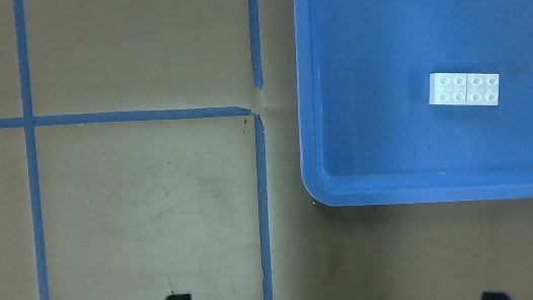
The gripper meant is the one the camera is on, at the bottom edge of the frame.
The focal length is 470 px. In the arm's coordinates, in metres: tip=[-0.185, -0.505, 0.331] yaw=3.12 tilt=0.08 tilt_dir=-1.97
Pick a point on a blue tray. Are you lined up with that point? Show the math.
Blue tray: at (521, 5)
Going straight down, the gripper lands at: (308, 174)
Gap right in the image ≈ 0.225 m
Gap up in the image ≈ 0.170 m
Image right, in the arm's axes = (cos(yaw), sin(yaw)) = (cos(3.12), sin(3.12)) = (-1.000, 0.022)
Image up, in the arm's axes = (-sin(yaw), cos(yaw)) = (-0.022, -1.000)
Move = gap right · image right + gap up · image up = 0.225 · (-1.000, 0.022) + 0.170 · (-0.022, -1.000) = (-0.229, -0.165) m
New position = tip + move = (-0.185, -0.505) + (-0.229, -0.165) = (-0.414, -0.670) m
Length of the move = √((-0.229)² + (-0.165)²) = 0.282 m
Lined up (within 0.02 m)? 0.282 ≥ 0.02, so no
